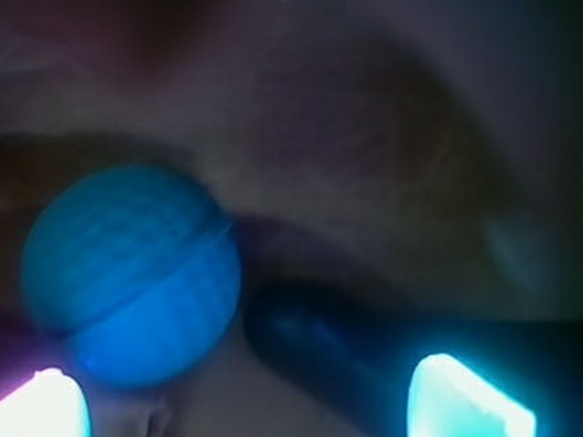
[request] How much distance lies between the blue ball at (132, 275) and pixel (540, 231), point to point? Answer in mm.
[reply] approx. 99 millimeters
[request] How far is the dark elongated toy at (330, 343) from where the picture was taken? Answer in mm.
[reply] approx. 100 millimeters
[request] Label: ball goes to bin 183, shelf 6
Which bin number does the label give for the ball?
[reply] Bin 183
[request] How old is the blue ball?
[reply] The photo doesn't show how old the ball is, so I can't tell.
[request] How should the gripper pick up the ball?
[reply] Close gently around its middle so it doesn't roll.
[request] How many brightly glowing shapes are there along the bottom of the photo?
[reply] There are two brightly glowing shapes.
